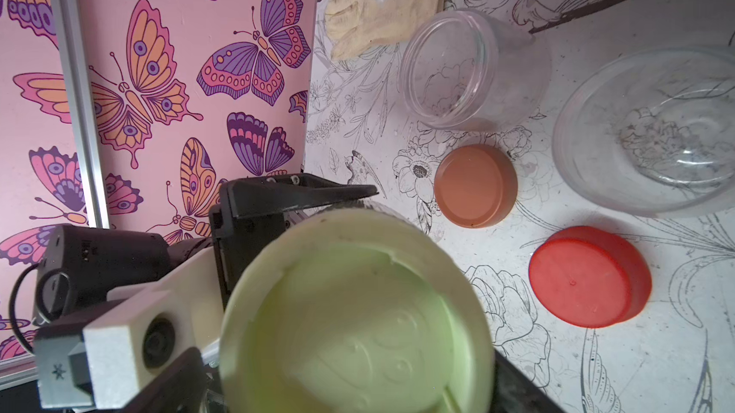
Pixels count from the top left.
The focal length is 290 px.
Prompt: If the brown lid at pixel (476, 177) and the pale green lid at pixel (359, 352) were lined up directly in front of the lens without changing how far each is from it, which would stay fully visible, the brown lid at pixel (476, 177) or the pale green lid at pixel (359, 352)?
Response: the pale green lid

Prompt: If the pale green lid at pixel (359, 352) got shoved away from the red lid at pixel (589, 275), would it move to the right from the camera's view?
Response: no

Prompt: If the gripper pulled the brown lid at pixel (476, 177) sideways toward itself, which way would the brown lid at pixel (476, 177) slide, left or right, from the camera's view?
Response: left

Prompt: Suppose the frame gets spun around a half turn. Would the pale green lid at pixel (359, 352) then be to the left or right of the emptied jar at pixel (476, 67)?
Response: right

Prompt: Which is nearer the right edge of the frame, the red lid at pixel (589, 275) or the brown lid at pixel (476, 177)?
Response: the red lid

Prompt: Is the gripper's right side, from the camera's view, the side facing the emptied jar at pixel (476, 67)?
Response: yes

